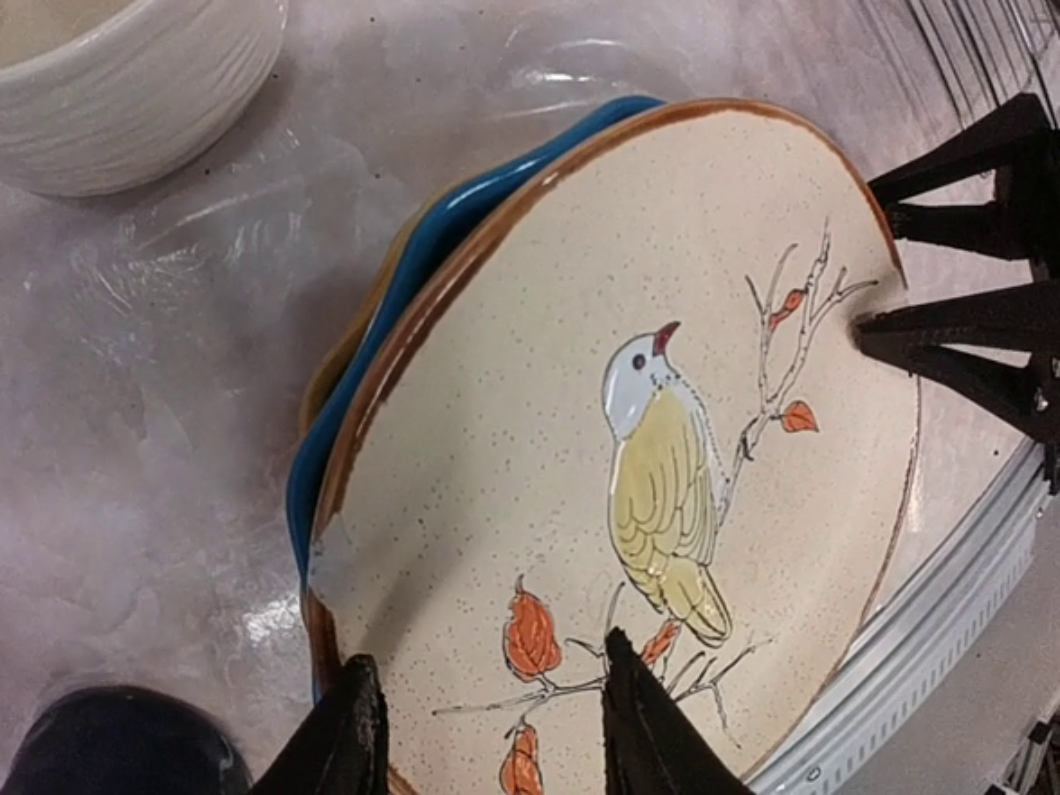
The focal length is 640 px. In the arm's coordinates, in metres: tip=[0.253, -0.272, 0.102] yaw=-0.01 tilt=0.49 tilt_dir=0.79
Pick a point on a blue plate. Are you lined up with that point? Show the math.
Blue plate: at (473, 201)
Where the gripper would land: (455, 625)
Error right in the image ≈ 0.005 m
Error up in the image ≈ 0.076 m
Image right, in the arm's axes = (cos(yaw), sin(yaw)) = (cos(-0.01), sin(-0.01)) = (1.000, -0.010)
Image up, in the arm's axes = (-sin(yaw), cos(yaw)) = (0.010, 1.000)
Move = error right * image right + error up * image up = 0.005 * (1.000, -0.010) + 0.076 * (0.010, 1.000) = (0.006, 0.076) m
Target = tip + move = (0.253, -0.272) + (0.006, 0.076) = (0.259, -0.196) m
Distance to move = sqrt(0.006^2 + 0.076^2) = 0.076 m
Lined up (within 0.02 m)? 0.076 >= 0.02, so no
